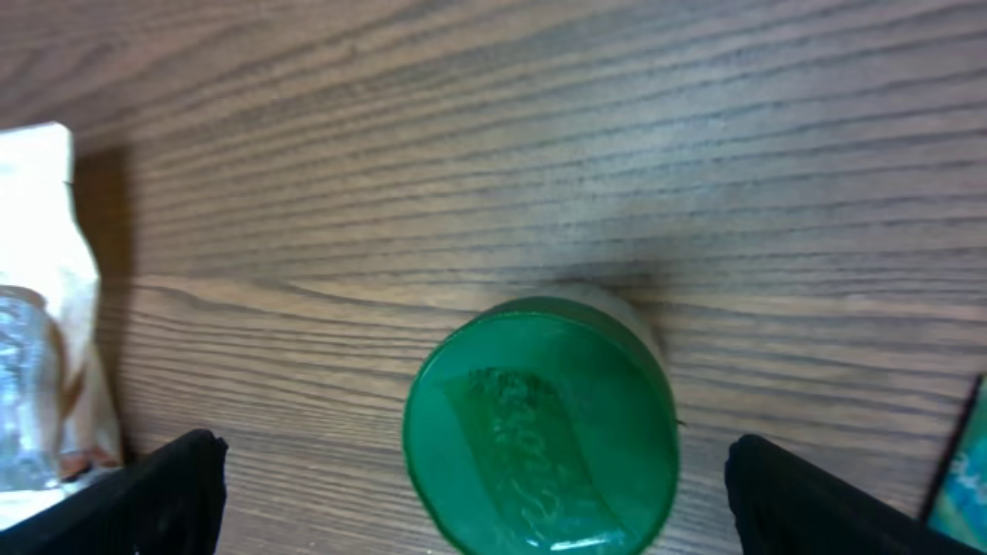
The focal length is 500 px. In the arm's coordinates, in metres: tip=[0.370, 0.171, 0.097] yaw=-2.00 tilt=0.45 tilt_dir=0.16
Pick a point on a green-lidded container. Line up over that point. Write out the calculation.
Green-lidded container: at (543, 433)
Going straight down, the gripper lands at: (512, 420)
Error right in the image ≈ 0.007 m
Error up in the image ≈ -0.002 m
Image right, in the arm's axes = (cos(yaw), sin(yaw)) = (cos(-2.00), sin(-2.00)) = (-0.416, -0.909)
Image up, in the arm's axes = (-sin(yaw), cos(yaw)) = (0.909, -0.416)
Move = error right * image right + error up * image up = 0.007 * (-0.416, -0.909) + (-0.002) * (0.909, -0.416) = (-0.005, -0.006) m
Goal = tip + move = (0.370, 0.171) + (-0.005, -0.006) = (0.365, 0.165) m
Length of the move = sqrt((-0.005)^2 + (-0.006)^2) = 0.008 m
Lined up already (within 0.02 m)? 0.008 < 0.02, so yes
